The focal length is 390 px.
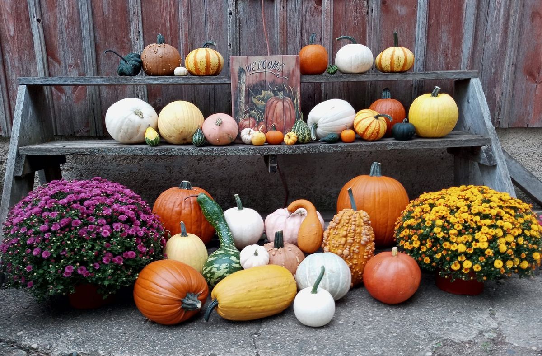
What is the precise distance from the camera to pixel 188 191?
114 inches

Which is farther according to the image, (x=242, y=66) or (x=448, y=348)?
(x=242, y=66)

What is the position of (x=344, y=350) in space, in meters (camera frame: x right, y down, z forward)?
(0.36, 0.85, 1.90)

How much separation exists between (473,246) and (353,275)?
0.72 meters

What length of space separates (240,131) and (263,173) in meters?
0.62

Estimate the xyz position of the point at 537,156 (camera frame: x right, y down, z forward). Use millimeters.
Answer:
(2467, -203, 3564)

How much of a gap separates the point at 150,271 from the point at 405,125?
2097 millimetres

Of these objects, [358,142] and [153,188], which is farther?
[153,188]

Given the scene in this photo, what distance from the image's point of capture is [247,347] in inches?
76.2

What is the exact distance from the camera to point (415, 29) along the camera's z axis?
131 inches

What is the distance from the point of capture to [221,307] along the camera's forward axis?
2059 millimetres

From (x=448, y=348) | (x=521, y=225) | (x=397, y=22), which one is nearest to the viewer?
(x=448, y=348)

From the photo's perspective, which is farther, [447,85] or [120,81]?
[447,85]

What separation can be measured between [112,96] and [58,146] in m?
0.71

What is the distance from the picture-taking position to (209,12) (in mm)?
3225

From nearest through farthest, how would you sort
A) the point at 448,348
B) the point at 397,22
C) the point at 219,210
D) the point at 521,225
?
the point at 448,348 < the point at 521,225 < the point at 219,210 < the point at 397,22

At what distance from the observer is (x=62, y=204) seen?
217 cm

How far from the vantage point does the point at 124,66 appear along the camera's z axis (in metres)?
2.96

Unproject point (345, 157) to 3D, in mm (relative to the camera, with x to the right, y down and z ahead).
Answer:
(704, -189, 3629)

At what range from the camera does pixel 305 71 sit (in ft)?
10.2

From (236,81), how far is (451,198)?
178 cm

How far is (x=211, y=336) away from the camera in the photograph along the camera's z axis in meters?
2.02

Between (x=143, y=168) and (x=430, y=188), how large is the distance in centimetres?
274
